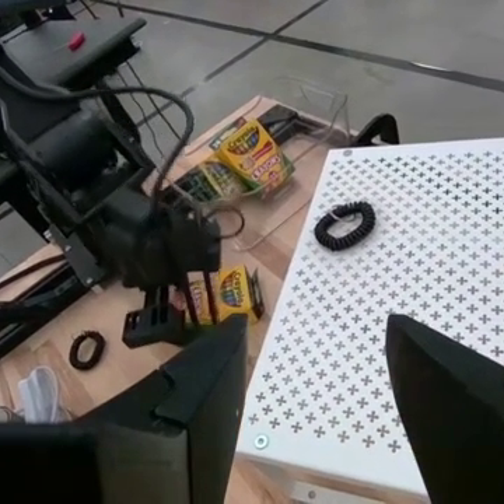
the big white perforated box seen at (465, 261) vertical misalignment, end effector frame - down: 7.1 centimeters
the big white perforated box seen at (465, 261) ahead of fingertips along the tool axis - 22.8 centimeters
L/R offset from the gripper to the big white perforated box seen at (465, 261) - right: 13.5 centimeters
